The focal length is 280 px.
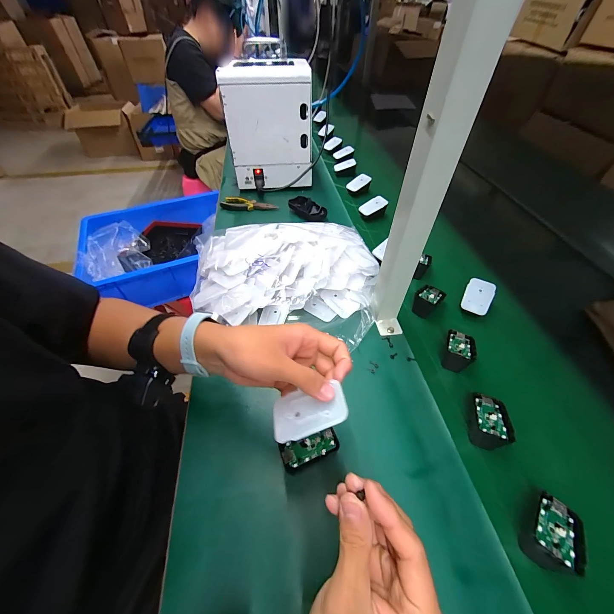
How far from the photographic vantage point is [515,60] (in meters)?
1.360

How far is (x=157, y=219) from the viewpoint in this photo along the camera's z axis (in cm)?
100.1

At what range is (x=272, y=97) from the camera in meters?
0.649

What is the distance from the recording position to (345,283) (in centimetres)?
49.7

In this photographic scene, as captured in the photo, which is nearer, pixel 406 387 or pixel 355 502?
pixel 355 502

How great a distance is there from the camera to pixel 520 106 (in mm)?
1376

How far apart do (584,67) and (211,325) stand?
1778 mm

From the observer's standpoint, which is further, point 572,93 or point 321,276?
point 572,93

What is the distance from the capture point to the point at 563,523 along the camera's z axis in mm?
293

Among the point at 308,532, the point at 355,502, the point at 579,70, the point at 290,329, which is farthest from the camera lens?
the point at 579,70

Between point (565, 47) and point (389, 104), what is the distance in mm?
759

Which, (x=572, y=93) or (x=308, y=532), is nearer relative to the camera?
(x=308, y=532)

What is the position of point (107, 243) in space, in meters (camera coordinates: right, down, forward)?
(-0.641, -0.205, 0.888)

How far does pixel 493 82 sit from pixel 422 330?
1.634 m

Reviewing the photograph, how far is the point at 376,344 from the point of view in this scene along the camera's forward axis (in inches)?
17.92

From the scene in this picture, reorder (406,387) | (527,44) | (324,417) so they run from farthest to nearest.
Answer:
(527,44) → (406,387) → (324,417)

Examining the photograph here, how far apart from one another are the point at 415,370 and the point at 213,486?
32.1 centimetres

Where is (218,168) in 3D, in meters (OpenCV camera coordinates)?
(-0.428, -0.670, 1.337)

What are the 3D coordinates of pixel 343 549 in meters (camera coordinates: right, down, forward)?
(0.024, 0.162, 0.184)

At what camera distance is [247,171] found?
76.5 cm

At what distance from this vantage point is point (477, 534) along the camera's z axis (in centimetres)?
29.7

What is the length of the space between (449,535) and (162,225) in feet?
3.681

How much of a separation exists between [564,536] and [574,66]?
1711 millimetres
